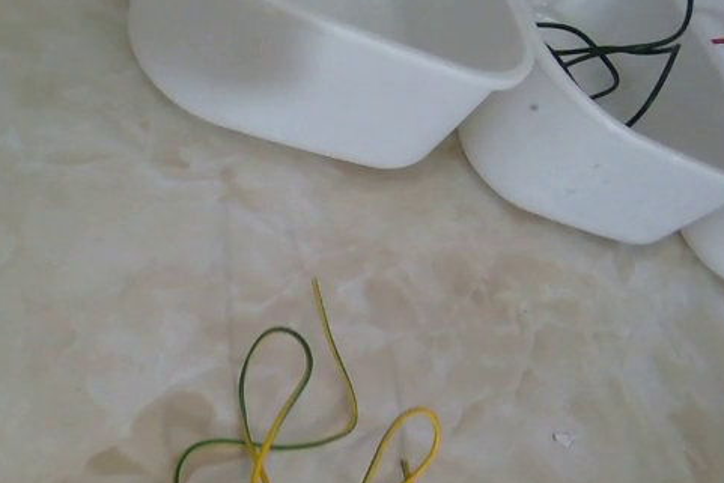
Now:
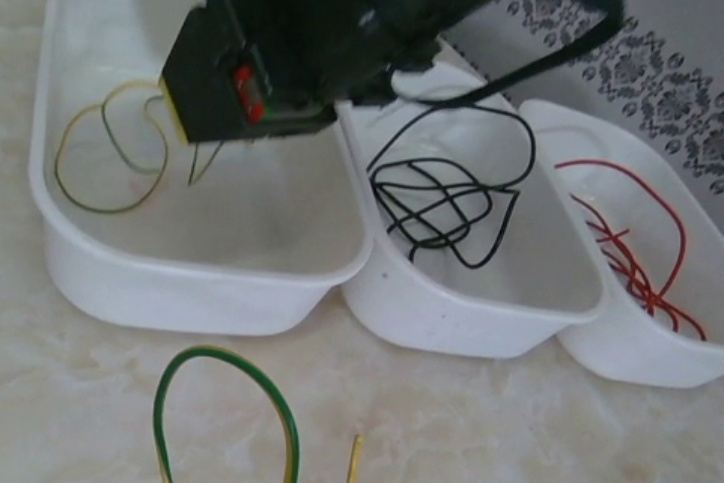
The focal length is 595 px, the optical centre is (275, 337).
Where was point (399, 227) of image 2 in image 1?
hidden
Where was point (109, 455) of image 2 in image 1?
[203, 266]
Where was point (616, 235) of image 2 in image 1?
out of view
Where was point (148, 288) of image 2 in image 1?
[272, 56]
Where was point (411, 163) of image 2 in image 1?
hidden
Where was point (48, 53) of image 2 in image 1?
out of view
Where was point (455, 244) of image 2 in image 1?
hidden
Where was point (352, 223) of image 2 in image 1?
[504, 36]
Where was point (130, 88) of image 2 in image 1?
out of view
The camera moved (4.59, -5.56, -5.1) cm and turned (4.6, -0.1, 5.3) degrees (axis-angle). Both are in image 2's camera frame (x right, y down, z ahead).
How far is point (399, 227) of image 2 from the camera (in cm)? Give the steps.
Same point in image 1: hidden, so can't triangulate
Depth by eye ≈ 40.9 cm
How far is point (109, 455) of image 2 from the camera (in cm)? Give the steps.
Same point in image 1: (203, 266)
Lens distortion: small
Without the rotation = (203, 266) rotated by (-4.6, 0.1, -5.3) degrees = (200, 321)
Parallax in y = 321 - 455 = -134 px
Pixels from centre = 321 - 337 = -16 px
Depth = (focal length · move down - pixels from centre · move ahead) / parallax = (595 · (-5.56) - (-16) · (-5.1)) / (-134) = (-3308.2 - 81.6) / (-134) = -3389.8 / (-134) = 25.3 cm
